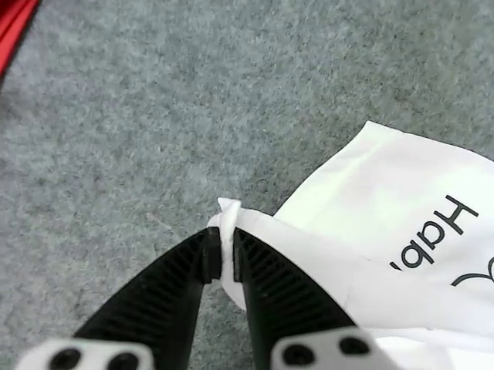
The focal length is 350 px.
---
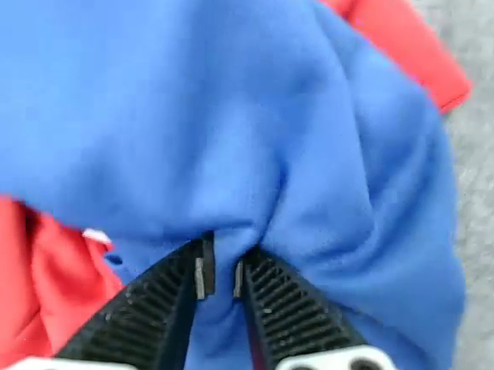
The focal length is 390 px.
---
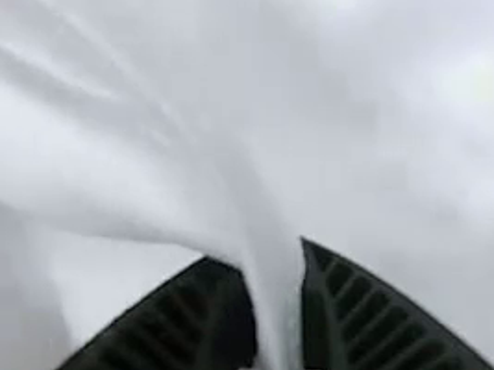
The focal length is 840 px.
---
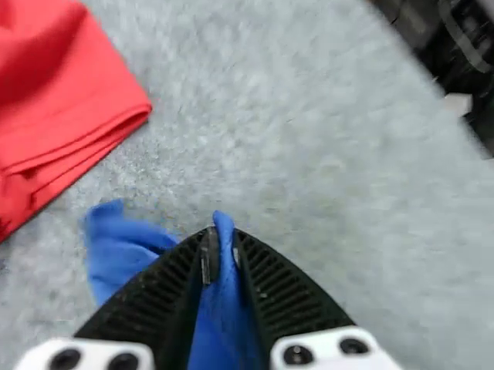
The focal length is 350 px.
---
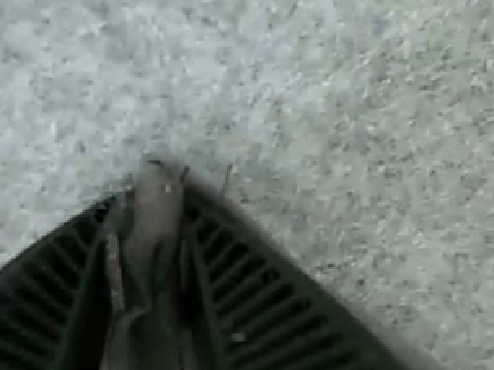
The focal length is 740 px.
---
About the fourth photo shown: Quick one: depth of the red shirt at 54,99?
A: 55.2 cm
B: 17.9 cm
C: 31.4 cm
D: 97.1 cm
B
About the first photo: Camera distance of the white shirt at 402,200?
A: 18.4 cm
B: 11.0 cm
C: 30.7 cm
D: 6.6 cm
A
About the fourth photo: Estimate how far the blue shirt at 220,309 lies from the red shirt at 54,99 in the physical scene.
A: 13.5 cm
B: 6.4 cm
A
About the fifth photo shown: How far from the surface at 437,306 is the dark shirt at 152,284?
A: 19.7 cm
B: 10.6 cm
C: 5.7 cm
C
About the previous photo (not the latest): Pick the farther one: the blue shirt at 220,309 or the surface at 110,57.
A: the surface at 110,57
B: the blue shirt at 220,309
A
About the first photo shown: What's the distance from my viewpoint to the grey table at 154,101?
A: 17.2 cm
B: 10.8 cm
A
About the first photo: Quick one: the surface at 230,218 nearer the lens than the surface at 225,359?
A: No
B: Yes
B
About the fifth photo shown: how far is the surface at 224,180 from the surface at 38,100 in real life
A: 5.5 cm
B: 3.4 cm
B
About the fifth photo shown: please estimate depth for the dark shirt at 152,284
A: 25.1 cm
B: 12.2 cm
B
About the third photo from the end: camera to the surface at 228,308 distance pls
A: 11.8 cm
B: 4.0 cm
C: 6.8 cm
A
